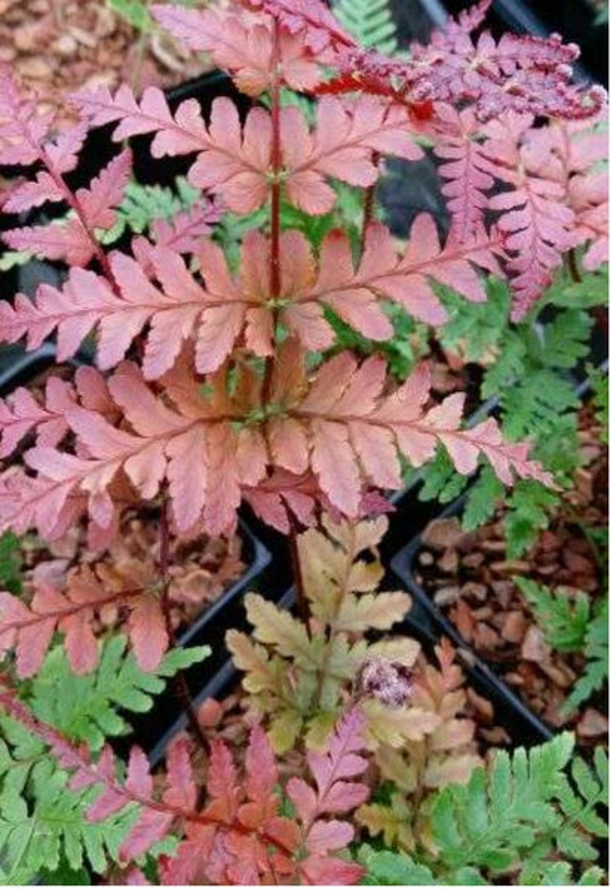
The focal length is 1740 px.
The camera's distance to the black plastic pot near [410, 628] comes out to 48.1 centimeters.
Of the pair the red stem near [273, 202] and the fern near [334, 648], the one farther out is the fern.
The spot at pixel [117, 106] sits 34.2 centimeters from the camera.
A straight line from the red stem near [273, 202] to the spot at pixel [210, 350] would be 3.2 centimeters long.
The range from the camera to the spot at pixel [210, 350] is 33.5 centimeters.
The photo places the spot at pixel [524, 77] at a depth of 33.8 centimeters.
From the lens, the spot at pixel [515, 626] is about 49.9 centimeters away.
